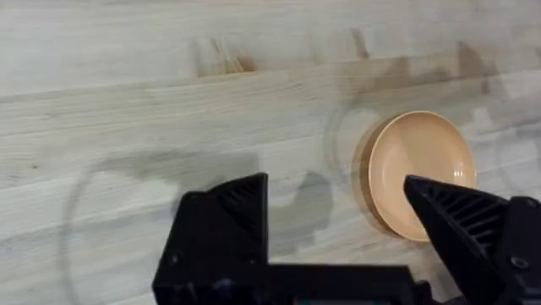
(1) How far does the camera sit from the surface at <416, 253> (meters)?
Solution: 0.440 meters
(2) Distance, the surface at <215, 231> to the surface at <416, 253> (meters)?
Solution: 0.400 meters
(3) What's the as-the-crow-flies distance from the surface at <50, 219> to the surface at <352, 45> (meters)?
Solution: 0.414 meters
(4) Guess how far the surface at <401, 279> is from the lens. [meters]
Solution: 0.104 meters
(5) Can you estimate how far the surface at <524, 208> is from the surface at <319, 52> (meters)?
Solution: 0.314 meters
